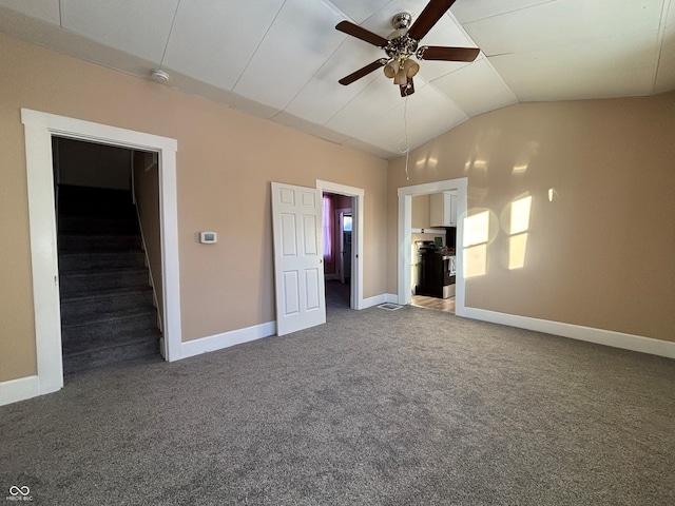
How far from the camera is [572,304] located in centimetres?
346

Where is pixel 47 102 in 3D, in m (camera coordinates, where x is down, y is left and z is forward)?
(-1.19, 2.29, 2.18)

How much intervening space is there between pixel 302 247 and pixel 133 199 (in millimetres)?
3345

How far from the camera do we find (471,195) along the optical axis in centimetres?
420

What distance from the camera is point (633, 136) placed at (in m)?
3.03

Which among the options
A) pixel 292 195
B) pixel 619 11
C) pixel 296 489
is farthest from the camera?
pixel 292 195

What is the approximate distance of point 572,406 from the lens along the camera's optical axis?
2.05 meters

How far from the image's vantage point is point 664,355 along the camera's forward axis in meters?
2.93

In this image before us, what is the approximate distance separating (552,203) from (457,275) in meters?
1.55

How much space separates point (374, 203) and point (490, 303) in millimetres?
2484

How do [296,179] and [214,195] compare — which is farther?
[296,179]

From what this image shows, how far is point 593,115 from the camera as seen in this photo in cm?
323

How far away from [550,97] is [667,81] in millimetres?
957

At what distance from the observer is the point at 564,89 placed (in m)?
3.14

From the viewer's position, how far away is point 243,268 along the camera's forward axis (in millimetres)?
3350

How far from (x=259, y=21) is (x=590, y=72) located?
125 inches

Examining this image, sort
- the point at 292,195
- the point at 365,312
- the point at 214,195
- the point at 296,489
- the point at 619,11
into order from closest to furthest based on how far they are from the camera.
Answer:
1. the point at 296,489
2. the point at 619,11
3. the point at 214,195
4. the point at 292,195
5. the point at 365,312

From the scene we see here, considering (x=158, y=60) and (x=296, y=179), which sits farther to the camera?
(x=296, y=179)

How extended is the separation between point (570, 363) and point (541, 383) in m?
0.68

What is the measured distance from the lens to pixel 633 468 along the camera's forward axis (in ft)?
4.92

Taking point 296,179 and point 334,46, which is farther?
point 296,179

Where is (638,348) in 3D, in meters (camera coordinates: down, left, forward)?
(1.06, -3.34, 3.06)

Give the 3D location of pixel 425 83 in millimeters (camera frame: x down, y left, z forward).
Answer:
(-1978, -1029, 3229)
